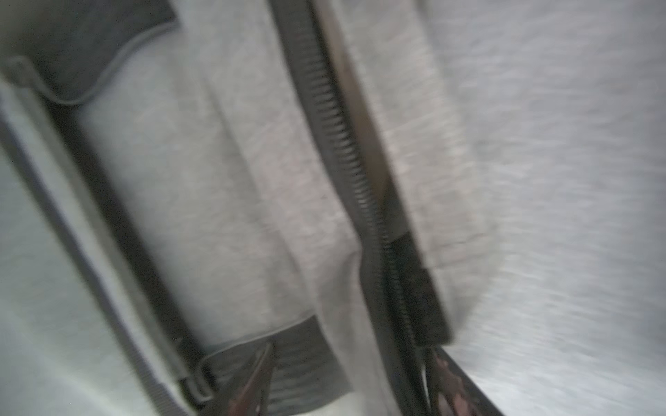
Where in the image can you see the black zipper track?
[346, 151]

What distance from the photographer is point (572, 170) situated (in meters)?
0.082

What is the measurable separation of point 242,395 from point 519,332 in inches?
4.32

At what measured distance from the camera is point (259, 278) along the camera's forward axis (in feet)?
0.354

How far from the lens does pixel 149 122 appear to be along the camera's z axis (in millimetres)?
99

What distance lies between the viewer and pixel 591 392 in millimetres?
93

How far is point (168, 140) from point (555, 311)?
173mm

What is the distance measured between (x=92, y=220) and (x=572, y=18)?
19.2cm

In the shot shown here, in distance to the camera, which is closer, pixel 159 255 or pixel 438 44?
pixel 438 44

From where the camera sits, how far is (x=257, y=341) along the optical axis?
0.114m

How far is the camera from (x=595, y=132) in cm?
7.9

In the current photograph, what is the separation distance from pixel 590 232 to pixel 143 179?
0.595 ft

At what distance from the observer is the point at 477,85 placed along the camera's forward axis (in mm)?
84

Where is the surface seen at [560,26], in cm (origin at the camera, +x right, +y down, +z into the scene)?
(7.3, -5.7, 7.6)

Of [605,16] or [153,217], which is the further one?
[153,217]

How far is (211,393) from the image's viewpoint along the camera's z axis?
118 mm

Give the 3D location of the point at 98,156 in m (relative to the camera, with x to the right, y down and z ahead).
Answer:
(-0.108, -0.024, 0.105)
